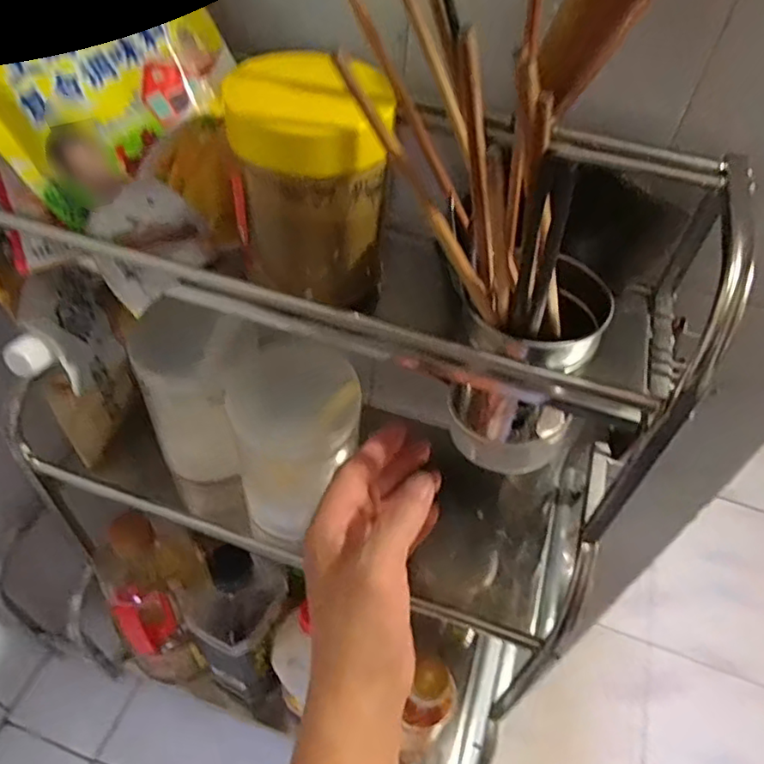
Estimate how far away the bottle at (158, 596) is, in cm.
57.2
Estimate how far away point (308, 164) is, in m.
0.266
